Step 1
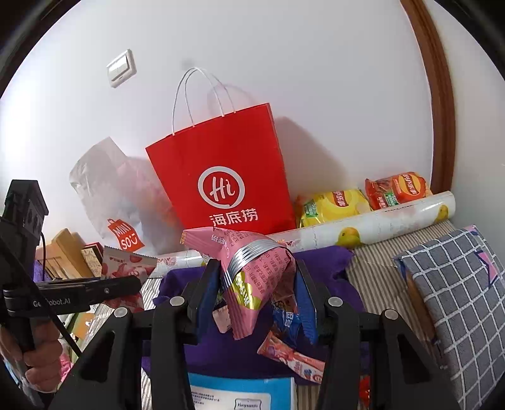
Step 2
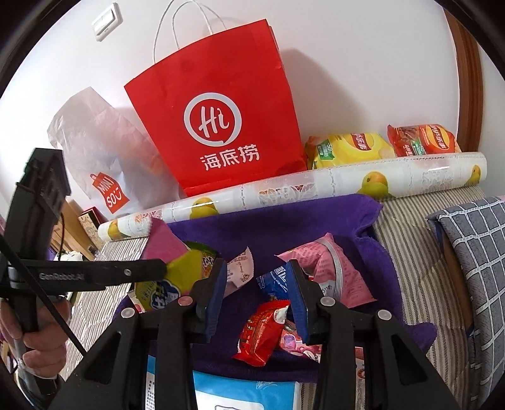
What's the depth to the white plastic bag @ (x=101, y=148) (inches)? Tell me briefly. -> Close to 9.5 inches.
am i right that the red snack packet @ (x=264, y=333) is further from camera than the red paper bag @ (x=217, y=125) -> No
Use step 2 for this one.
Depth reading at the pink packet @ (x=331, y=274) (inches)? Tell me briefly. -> Estimated at 6.1 inches.
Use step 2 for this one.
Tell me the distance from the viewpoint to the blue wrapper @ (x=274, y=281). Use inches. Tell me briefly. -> That's 7.4 inches.
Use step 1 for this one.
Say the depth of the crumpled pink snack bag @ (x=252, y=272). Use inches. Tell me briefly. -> I'd estimate 3.7 inches.
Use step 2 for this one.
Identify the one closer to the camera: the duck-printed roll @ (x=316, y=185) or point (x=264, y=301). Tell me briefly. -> Point (x=264, y=301) is nearer the lens.
